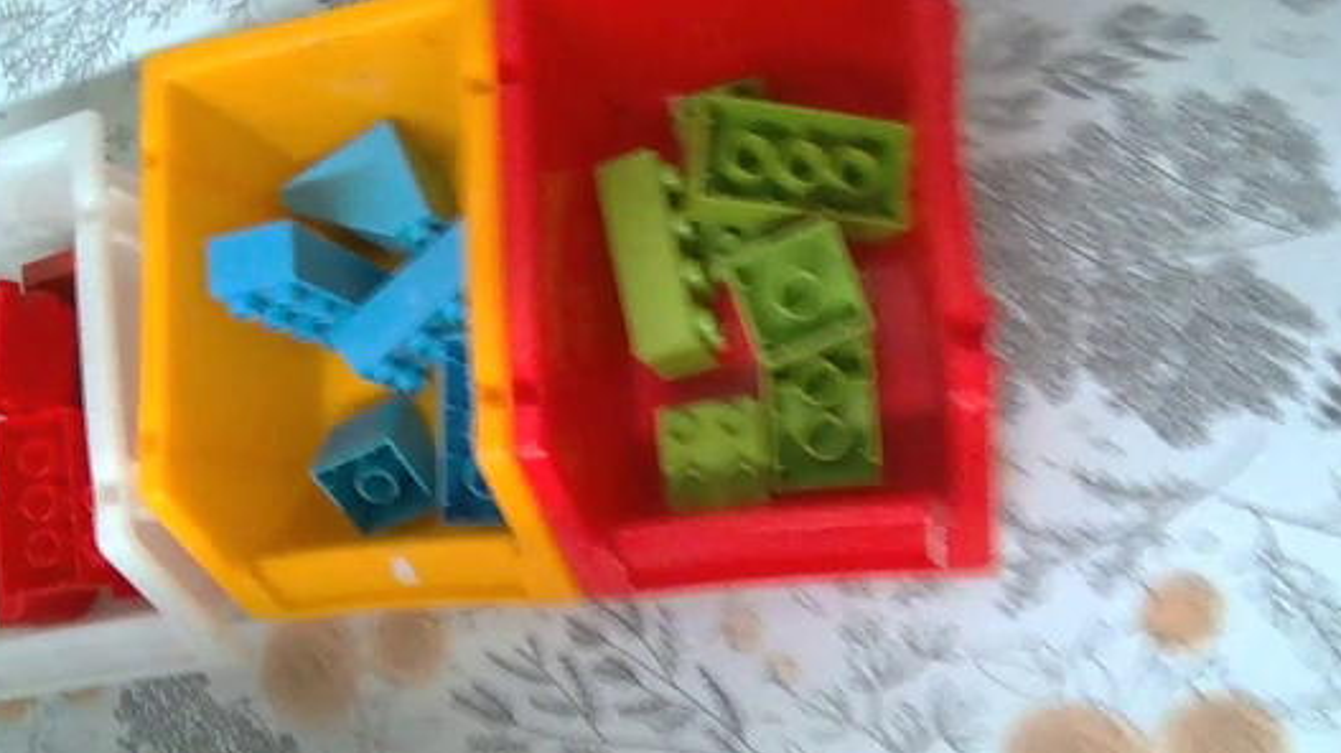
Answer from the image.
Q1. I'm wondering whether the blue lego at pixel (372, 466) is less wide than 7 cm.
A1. yes

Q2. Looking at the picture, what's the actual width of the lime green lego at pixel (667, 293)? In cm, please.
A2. 2.6 cm

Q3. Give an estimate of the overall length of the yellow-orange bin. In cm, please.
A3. 18.1 cm

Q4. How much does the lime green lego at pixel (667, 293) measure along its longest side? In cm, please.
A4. 6.9 cm

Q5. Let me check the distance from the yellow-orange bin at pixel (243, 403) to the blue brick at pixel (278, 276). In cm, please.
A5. 4.5 cm

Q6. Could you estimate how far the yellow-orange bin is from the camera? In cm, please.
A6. 31.7 cm

